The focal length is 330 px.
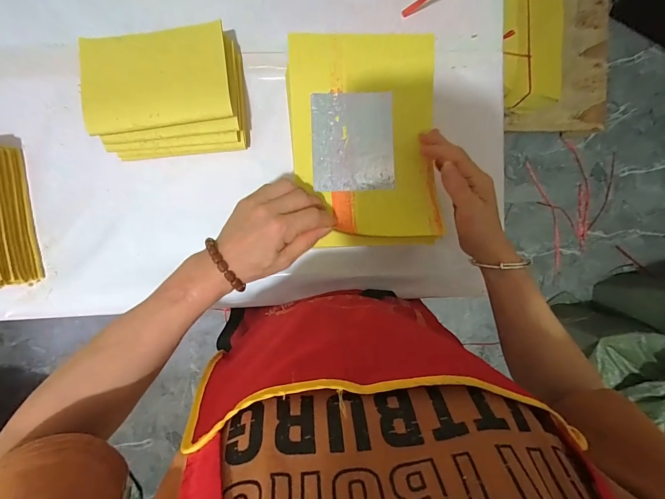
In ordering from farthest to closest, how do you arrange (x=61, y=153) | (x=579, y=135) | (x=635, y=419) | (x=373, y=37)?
1. (x=579, y=135)
2. (x=61, y=153)
3. (x=373, y=37)
4. (x=635, y=419)

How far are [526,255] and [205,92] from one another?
144.1 cm

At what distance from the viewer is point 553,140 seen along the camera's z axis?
1.36m

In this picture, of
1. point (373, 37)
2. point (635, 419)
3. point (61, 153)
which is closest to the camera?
point (635, 419)

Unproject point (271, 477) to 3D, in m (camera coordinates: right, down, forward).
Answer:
(-0.028, 0.103, 0.150)

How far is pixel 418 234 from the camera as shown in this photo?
0.33 metres

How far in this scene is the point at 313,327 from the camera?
270 mm

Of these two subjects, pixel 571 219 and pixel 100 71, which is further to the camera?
pixel 571 219

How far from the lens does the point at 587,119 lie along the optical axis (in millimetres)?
1281

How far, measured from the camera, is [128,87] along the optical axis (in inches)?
13.80

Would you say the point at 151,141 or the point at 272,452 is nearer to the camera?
the point at 272,452

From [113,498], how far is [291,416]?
0.13 m

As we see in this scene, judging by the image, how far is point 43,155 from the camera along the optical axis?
42.0cm

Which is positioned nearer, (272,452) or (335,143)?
(272,452)

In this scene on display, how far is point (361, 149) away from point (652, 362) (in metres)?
1.24

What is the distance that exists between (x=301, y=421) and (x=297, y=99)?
0.31 m

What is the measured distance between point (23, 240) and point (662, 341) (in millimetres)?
1650

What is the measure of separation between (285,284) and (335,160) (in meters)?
0.18

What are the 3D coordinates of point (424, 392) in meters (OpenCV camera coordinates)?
(0.053, 0.081, 0.188)

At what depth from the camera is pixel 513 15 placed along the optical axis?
2.899ft

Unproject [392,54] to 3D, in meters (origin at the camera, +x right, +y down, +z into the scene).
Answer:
(0.064, -0.209, 0.353)

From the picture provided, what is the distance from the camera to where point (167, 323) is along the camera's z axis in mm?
275

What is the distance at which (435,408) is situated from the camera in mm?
180
